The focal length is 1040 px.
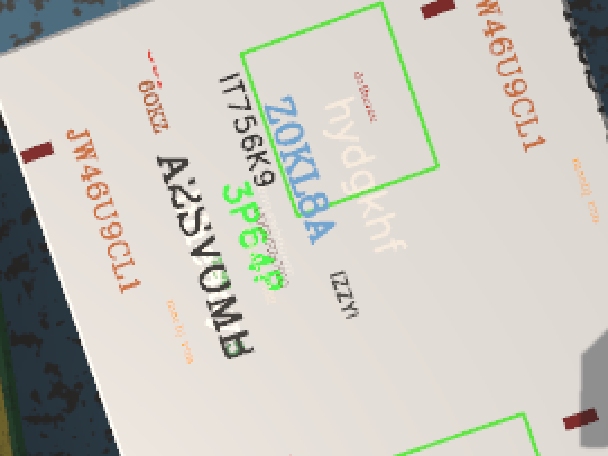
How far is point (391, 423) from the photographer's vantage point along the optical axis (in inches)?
5.68

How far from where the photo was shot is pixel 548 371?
0.141m

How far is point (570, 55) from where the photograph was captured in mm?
140

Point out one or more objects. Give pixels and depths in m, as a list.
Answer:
- box (407, 358): 0.144 m

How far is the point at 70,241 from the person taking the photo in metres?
0.152

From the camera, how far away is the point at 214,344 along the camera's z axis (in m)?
0.149
